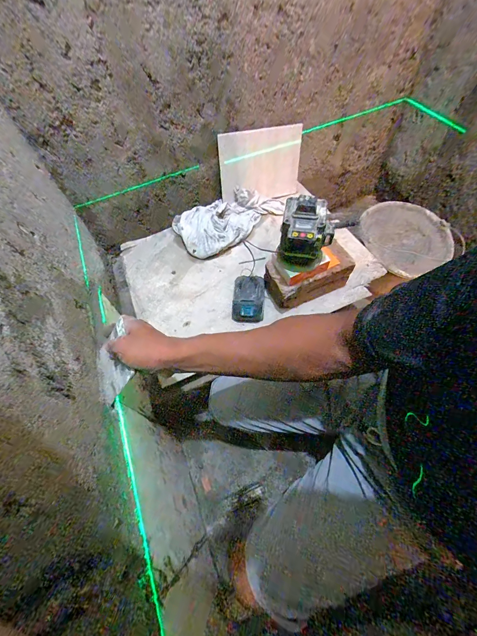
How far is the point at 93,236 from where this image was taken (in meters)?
0.766

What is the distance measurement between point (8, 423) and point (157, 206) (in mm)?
692

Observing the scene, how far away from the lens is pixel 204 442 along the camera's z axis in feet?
2.592

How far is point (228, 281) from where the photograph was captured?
2.389ft

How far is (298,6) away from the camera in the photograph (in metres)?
0.559

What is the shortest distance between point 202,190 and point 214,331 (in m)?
0.435

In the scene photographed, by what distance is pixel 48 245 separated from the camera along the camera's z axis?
1.505 feet

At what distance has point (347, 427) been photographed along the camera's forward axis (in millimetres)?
500

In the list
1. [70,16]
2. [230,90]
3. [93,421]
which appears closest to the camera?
[93,421]

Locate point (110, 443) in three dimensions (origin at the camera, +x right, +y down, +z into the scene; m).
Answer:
(-0.181, 0.177, 0.385)

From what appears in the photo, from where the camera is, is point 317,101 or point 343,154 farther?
point 343,154

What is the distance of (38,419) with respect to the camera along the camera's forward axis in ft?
0.886

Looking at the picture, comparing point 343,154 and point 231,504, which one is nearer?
point 231,504

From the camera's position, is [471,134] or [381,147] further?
[381,147]

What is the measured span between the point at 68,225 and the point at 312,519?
783 mm

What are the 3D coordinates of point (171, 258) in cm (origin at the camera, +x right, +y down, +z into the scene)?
(-19.4, -17.3, 79.4)

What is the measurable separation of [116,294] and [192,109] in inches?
19.36

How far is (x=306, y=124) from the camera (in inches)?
31.66

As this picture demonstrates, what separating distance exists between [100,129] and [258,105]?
0.390 m

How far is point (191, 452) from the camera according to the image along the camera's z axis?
76.5 cm

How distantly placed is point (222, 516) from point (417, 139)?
1.384 m

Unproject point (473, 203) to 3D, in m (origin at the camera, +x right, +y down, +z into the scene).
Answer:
(0.686, -0.335, 0.796)

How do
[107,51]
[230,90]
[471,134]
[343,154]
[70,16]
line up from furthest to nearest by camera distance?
[343,154] → [471,134] → [230,90] → [107,51] → [70,16]
